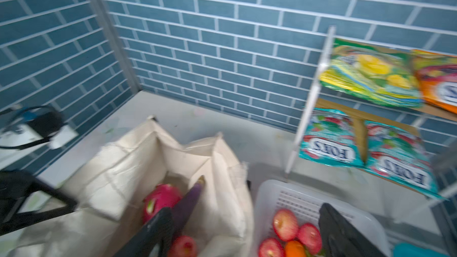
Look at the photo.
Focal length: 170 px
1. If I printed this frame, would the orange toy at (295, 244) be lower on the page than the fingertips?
yes
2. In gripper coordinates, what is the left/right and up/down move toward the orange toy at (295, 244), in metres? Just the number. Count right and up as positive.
[0.116, -0.309]
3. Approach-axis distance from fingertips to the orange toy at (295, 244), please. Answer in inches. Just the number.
5.9
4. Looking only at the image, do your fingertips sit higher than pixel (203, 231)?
yes
